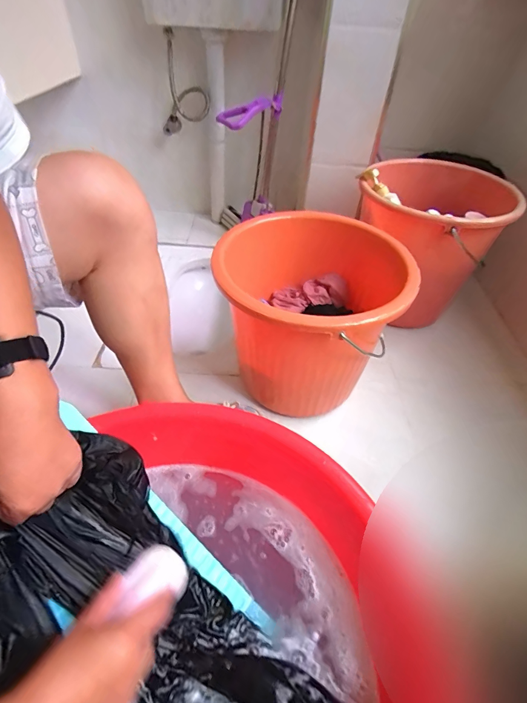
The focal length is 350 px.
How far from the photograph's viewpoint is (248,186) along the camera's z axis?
1315 millimetres

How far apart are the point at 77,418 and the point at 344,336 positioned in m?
0.387

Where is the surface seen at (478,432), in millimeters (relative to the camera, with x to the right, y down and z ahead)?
(452, 170, 739)

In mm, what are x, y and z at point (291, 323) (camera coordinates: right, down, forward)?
(40, -40, 508)

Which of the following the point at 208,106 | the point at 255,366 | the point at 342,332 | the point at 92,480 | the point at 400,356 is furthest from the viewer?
the point at 208,106

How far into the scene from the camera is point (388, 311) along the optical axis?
1.685 ft

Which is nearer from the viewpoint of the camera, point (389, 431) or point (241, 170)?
point (389, 431)

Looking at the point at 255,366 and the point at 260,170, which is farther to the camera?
the point at 260,170

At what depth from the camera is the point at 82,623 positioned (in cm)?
34.2

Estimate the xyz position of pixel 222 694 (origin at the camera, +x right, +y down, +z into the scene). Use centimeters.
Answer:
(-4.6, 38.3, 39.4)

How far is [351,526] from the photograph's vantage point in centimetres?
46.2

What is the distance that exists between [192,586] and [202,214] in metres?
1.165

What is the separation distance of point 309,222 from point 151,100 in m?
0.660

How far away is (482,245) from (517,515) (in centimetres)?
54.6

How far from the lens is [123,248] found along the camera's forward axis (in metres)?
0.427

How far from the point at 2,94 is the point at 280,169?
3.432 feet

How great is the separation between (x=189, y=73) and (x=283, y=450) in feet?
3.317

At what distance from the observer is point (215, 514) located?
534 mm

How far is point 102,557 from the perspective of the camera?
41.6cm

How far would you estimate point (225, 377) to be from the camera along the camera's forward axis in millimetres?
832

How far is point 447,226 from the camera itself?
0.712 metres

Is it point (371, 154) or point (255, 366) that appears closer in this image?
point (255, 366)

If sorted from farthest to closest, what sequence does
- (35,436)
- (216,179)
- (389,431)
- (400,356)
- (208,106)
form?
(216,179) > (208,106) > (400,356) > (389,431) > (35,436)
